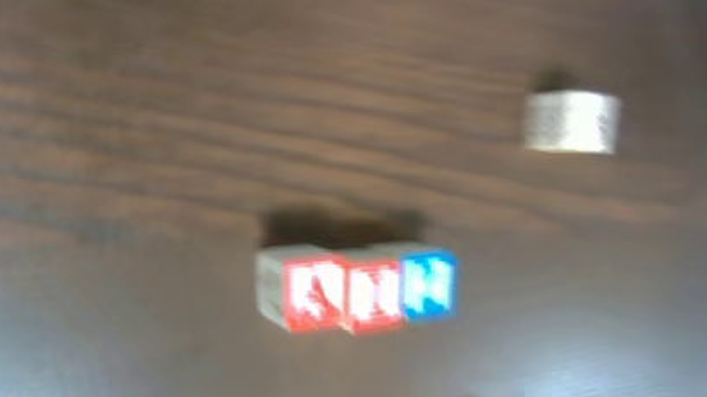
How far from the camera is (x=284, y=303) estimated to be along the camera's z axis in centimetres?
23.2

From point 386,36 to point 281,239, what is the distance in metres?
0.113

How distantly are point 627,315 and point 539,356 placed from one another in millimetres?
89

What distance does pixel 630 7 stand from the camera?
1.270 feet

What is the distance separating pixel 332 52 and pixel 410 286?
0.116 m

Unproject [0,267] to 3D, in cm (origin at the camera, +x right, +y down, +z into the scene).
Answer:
(-13.5, 2.6, 19.7)

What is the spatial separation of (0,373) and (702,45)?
0.480 m

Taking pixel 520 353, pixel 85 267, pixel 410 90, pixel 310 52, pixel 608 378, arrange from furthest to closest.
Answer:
pixel 608 378
pixel 520 353
pixel 410 90
pixel 310 52
pixel 85 267

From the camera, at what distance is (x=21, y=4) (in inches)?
7.76

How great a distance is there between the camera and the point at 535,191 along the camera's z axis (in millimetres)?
354

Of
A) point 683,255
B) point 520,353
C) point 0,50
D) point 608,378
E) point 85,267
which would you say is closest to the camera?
point 0,50

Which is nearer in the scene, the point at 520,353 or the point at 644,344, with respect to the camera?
the point at 520,353

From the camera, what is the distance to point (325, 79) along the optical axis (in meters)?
0.270

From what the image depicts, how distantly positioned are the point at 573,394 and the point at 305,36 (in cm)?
30.0

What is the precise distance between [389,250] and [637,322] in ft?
0.795

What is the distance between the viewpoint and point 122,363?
22.5 cm

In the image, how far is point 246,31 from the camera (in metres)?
0.247

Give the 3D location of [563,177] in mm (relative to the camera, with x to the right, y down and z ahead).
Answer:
(128, -12, 367)

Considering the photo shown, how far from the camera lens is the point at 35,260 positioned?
0.204 meters

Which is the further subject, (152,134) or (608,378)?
(608,378)

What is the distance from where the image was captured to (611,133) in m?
0.388

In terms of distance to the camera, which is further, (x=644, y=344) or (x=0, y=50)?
(x=644, y=344)

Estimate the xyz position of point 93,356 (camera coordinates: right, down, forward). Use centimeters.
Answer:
(-10.9, 6.6, 21.8)
